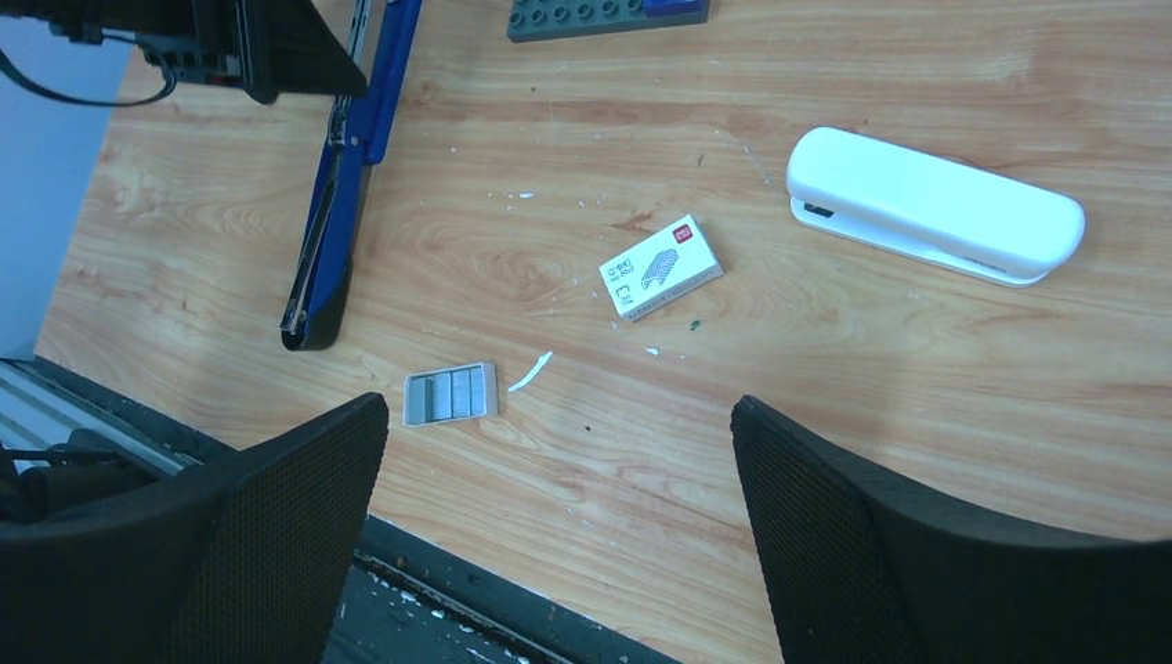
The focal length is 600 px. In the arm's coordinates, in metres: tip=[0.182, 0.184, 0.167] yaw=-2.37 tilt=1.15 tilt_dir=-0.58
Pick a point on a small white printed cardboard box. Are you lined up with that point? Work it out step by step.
Small white printed cardboard box: at (669, 263)
Where the gripper would land, going straight down: (711, 435)
Offset right in the image ≈ -0.012 m
Offset up in the image ≈ 0.082 m
Image right, in the arm's axes = (cos(yaw), sin(yaw)) = (cos(-2.37), sin(-2.37)) = (-0.717, -0.697)
Image up, in the arm's axes = (-sin(yaw), cos(yaw)) = (0.697, -0.717)
Move = offset right × image right + offset up × image up = -0.012 × (-0.717, -0.697) + 0.082 × (0.697, -0.717) = (0.066, -0.050) m
Target = tip + move = (0.182, 0.184) + (0.066, -0.050) = (0.248, 0.134) m
Length of the move = √(0.066² + (-0.050)²) = 0.083 m
Lined up (within 0.02 m)? 0.083 ≥ 0.02, so no
